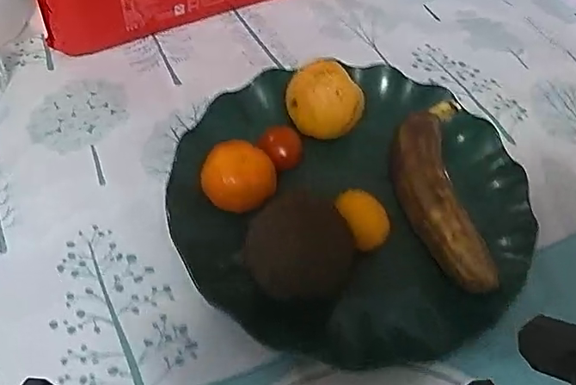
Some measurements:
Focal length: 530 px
Query: If someone blew on the dark green leaf-shaped plate near (401, 311) from the side facing away from the middle of the photo, which way would it drift in the image, right or left?
Result: left
Query: For the slowest grab of the dark green leaf-shaped plate near (401, 311), should the gripper parked at the left or right edge of the picture be used?
Result: left
